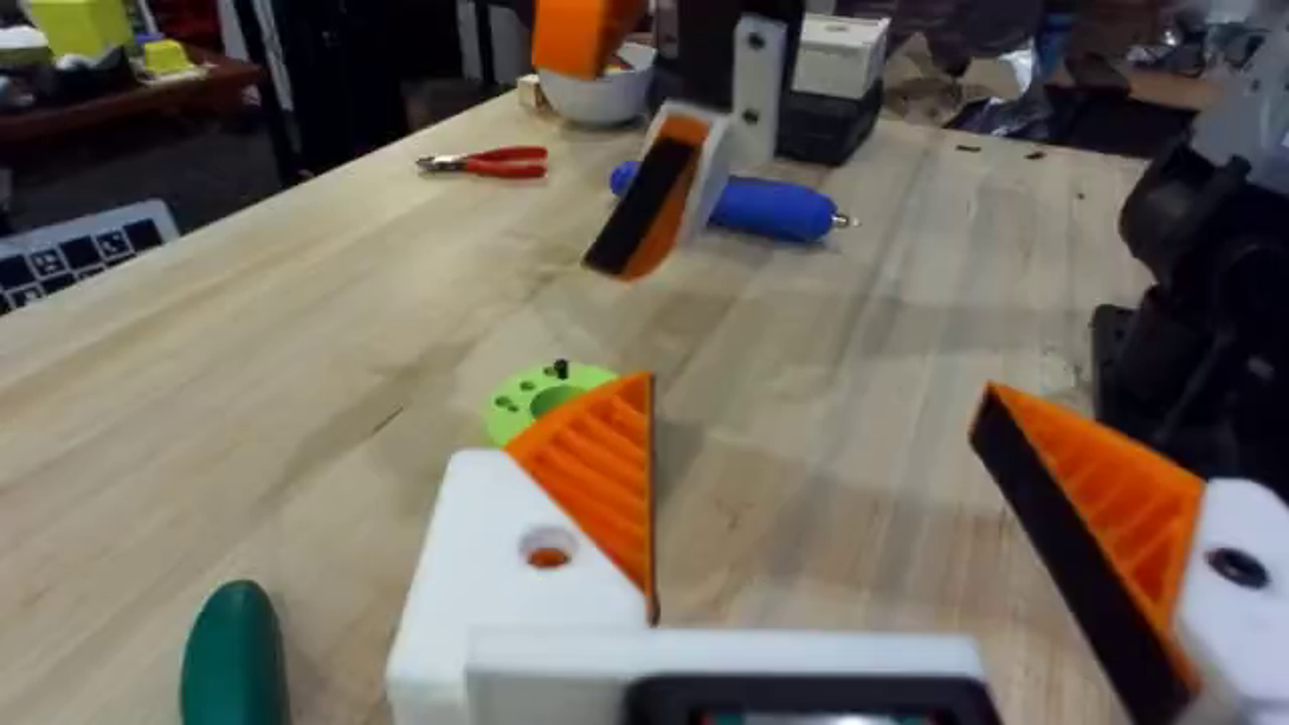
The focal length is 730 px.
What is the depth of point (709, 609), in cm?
33.5
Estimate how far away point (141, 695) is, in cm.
29.8
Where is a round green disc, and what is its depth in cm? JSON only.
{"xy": [534, 391], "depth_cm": 42.7}
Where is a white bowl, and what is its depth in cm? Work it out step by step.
Pixel: (601, 101)
Opposite edges: (553, 104), (651, 74)
Size in the image = sqrt((651 - 553)**2 + (104 - 74)**2) = 102 px
Real size ~ 11.7 cm
Distance from the camera = focal length * real size / size in the image = 730 * 11.7 / 102 = 83.7 cm
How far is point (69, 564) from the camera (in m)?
0.35
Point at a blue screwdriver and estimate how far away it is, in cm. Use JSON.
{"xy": [776, 210], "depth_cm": 61.6}
